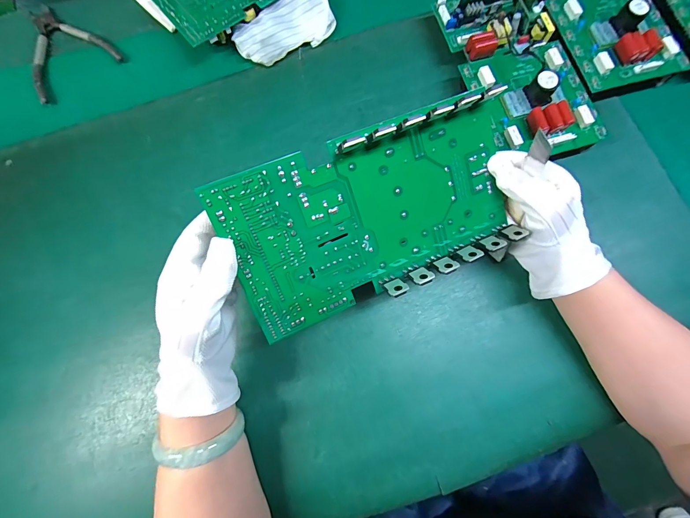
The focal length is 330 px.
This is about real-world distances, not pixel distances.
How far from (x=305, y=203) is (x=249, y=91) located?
0.240 meters

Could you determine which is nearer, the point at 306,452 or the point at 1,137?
the point at 306,452

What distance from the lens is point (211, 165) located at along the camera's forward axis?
0.382m

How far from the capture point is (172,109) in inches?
15.92

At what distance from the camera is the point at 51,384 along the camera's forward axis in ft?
1.077

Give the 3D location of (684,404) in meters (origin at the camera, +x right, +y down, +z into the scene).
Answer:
(0.279, 0.120, 0.273)

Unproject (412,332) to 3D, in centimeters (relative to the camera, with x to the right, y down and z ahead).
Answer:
(7.1, 7.7, 34.7)

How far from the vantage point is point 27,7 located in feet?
1.441

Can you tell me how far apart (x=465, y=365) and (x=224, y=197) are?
0.277 metres

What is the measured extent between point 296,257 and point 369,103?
0.258 m

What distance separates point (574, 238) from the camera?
270 mm

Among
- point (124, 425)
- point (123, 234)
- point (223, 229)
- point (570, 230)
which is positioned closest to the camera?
point (223, 229)

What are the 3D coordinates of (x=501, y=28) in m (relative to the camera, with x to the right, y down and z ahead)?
(0.173, -0.255, 0.367)

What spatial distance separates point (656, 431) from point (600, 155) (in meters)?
0.285

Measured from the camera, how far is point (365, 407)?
1.079 ft

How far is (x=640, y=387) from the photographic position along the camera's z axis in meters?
0.290

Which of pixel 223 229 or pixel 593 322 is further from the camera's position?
pixel 593 322

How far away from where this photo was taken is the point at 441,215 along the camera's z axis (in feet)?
0.910

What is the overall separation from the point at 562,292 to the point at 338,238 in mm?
199

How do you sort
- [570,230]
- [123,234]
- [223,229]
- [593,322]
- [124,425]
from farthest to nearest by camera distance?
[123,234] → [124,425] → [593,322] → [570,230] → [223,229]

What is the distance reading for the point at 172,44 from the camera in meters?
0.428

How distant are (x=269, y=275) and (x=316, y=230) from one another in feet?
0.158

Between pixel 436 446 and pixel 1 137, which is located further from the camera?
pixel 1 137
